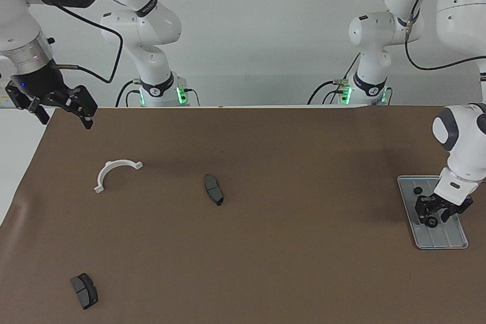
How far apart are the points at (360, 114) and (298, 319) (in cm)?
73.8
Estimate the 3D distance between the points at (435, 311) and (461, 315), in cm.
6.1
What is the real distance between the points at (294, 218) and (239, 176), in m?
0.220
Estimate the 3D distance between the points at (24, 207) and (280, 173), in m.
0.743
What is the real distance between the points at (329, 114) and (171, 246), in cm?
70.0
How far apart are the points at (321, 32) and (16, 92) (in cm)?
140.1
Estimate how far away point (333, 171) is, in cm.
109.0
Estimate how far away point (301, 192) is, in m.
1.042
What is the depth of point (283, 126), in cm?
120.1
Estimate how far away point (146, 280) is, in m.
0.876
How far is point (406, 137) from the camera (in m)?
1.170
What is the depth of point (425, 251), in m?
0.932
